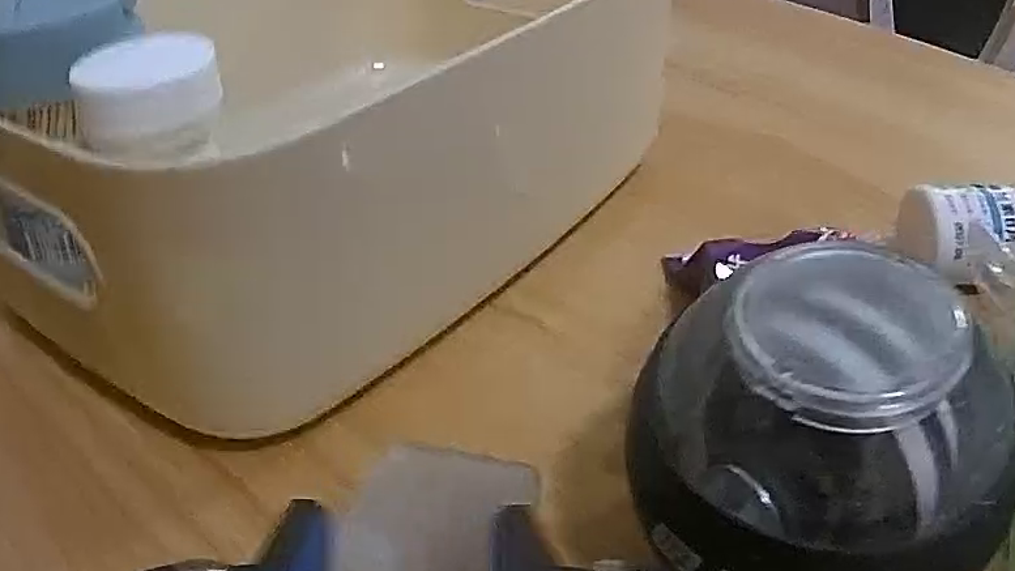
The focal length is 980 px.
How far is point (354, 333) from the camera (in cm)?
20.6
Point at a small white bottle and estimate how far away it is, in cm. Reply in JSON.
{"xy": [148, 99], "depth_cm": 18.8}
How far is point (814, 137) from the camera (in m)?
0.312
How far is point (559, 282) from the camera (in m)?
0.253
